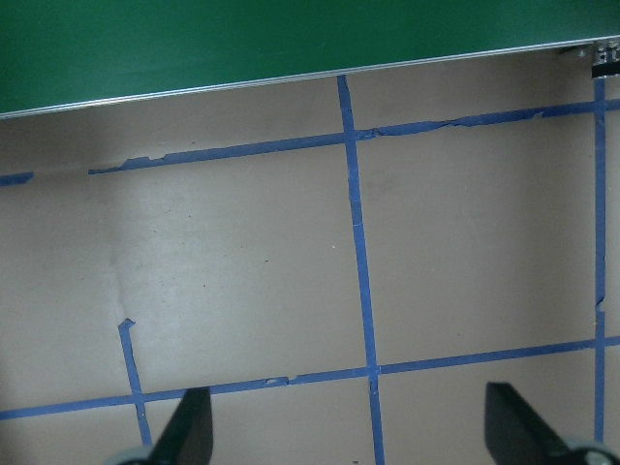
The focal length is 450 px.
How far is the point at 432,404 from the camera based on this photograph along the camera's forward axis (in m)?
0.477

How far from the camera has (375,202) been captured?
438 mm

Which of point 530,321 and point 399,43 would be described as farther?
point 530,321

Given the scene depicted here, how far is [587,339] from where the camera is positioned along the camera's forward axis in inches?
18.38

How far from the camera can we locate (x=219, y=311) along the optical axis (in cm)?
45.5

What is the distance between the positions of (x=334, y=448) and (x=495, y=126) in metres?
0.372

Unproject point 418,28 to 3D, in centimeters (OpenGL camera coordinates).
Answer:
(8.0, 15.4, -33.9)

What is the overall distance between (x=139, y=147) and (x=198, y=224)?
90 millimetres

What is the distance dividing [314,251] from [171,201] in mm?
147

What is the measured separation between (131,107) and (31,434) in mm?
364

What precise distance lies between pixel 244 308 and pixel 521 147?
31.4 cm

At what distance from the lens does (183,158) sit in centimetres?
42.7

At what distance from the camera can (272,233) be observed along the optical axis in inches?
17.39

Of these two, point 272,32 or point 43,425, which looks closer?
point 272,32

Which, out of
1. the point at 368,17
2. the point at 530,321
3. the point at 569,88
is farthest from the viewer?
the point at 530,321

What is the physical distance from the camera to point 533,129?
1.401 feet

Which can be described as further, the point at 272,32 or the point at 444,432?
the point at 444,432

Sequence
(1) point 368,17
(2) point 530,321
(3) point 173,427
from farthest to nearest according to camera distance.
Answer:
(2) point 530,321 → (1) point 368,17 → (3) point 173,427

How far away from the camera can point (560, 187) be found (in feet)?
1.436

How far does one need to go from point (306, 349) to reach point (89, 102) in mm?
302

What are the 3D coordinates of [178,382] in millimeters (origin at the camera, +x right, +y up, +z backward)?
(-142, -157, -469)

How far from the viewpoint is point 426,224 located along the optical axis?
442 mm

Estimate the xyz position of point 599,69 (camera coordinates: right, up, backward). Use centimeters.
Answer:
(24.5, 14.0, -38.3)
